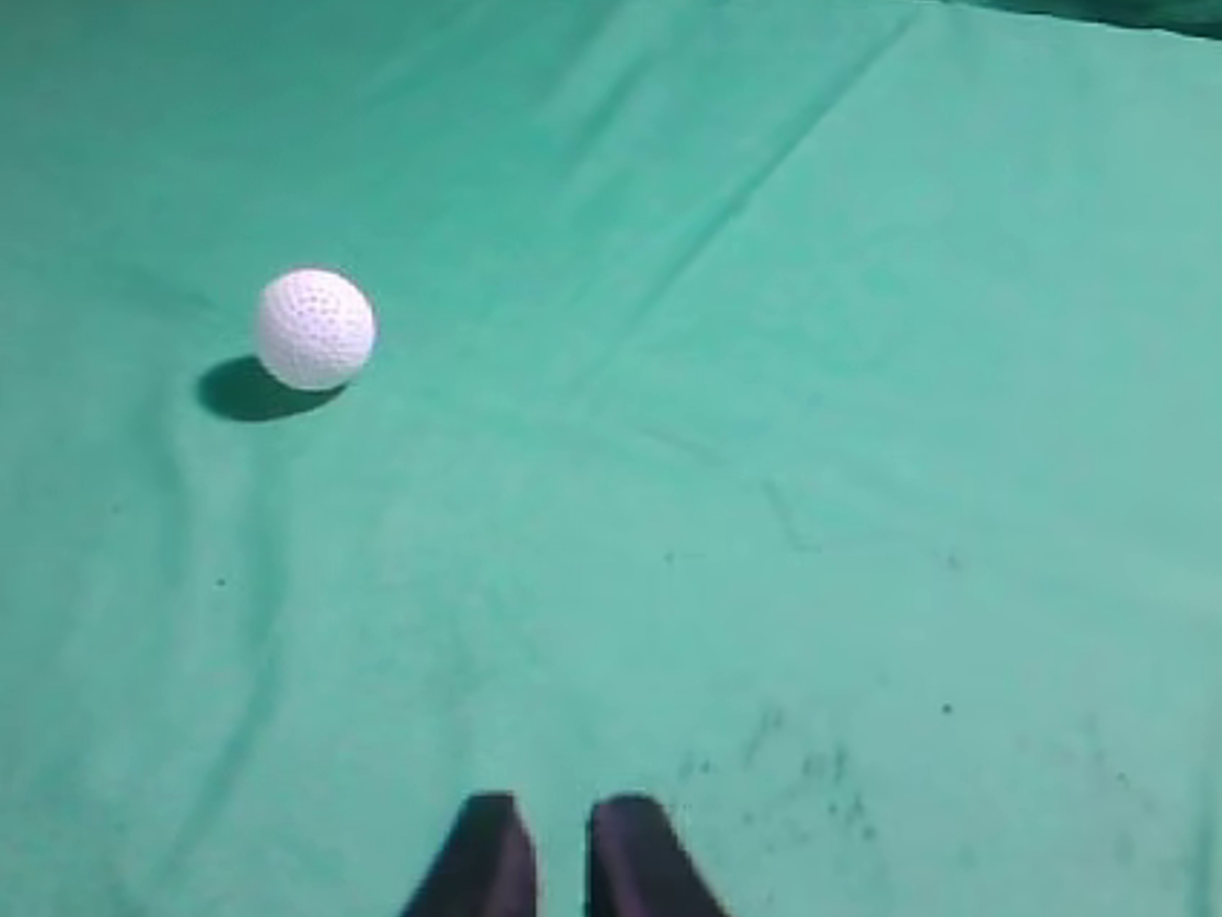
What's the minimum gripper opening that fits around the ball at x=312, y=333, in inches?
It's about 1.5 inches across.

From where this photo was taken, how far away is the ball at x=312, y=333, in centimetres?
Maybe 46.0 centimetres.

